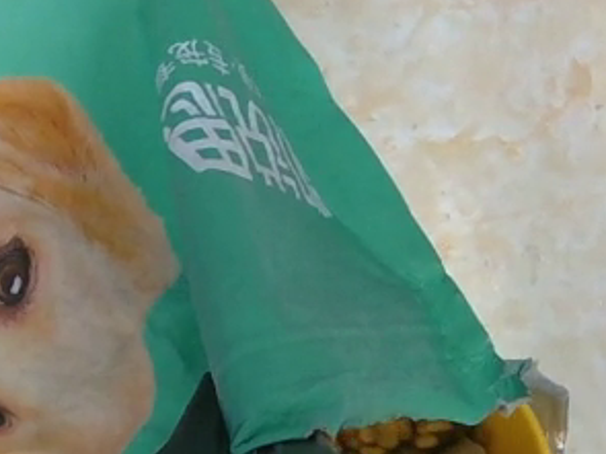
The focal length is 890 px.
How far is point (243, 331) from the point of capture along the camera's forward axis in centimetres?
12.3

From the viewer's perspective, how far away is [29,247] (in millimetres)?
173

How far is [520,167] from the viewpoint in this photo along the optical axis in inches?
18.01

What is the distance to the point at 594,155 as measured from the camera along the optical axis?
466 mm

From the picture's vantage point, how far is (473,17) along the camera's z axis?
1.503 ft

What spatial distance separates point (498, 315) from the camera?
44.9 cm

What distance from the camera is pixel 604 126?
0.469 m

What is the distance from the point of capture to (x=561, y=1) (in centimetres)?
46.9

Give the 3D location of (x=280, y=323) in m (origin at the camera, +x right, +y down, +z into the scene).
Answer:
(-0.003, 0.014, 0.125)

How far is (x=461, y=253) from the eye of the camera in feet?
1.469

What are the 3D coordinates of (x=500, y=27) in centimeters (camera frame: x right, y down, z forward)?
(9.9, -10.0, 46.1)

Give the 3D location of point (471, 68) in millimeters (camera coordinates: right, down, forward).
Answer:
(84, -79, 456)
